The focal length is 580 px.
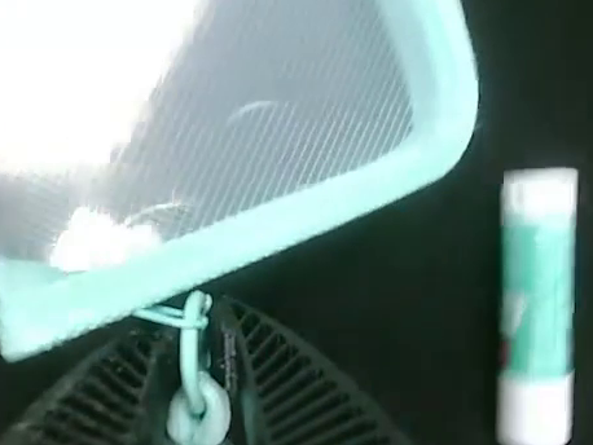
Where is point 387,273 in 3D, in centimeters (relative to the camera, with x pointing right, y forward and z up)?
(2.7, 17.2, -1.5)

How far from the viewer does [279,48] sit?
0.16m

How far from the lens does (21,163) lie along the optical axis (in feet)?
0.44

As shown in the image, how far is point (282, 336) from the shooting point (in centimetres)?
11.7

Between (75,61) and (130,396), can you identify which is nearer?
(130,396)

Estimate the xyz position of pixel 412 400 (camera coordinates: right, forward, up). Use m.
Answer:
(0.035, 0.176, -0.053)

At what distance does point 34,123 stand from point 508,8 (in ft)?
0.45

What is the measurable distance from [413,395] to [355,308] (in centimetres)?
3.3

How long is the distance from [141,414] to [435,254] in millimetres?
108

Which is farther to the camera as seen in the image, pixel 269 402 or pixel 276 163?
pixel 276 163

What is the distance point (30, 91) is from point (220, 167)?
0.164 feet

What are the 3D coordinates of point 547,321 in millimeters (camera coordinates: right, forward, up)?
(71, 169, -28)

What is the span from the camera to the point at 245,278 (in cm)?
15.9

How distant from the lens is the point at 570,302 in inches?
7.49

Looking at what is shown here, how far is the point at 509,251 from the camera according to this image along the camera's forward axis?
17.3cm

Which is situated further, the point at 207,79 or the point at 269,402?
the point at 207,79

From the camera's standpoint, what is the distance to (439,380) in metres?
0.18

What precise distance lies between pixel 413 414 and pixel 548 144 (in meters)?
0.09

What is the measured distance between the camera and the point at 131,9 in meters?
0.15

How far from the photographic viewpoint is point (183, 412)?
0.386ft

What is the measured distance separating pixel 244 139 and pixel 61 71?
0.158 feet
